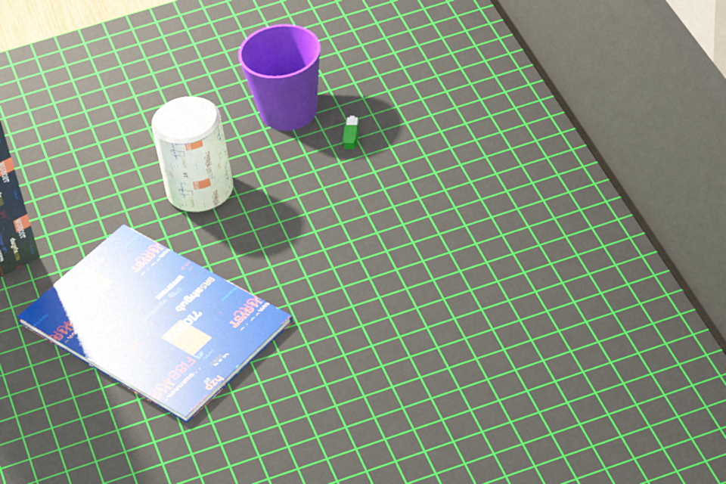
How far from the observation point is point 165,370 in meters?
2.149

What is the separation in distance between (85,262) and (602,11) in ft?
2.001

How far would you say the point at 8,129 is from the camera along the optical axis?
244.8cm

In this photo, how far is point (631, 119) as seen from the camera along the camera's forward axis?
2.209 metres

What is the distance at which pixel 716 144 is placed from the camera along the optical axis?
78.45 inches

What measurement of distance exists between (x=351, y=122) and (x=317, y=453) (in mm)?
467

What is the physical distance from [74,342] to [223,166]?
26.1 centimetres

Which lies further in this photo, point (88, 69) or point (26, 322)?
point (88, 69)

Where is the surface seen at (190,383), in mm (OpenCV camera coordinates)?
(-173, 143, 2134)

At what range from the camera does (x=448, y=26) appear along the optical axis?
8.218ft

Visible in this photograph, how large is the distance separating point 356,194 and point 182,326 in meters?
0.261

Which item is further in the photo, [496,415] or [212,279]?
[212,279]

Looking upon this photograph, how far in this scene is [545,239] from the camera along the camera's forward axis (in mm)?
2244

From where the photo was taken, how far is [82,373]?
7.120 feet

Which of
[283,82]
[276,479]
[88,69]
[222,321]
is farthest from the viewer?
[88,69]

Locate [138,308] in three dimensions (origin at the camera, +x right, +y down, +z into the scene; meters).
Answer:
(-0.235, 0.070, 2.214)

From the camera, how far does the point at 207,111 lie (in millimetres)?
2271
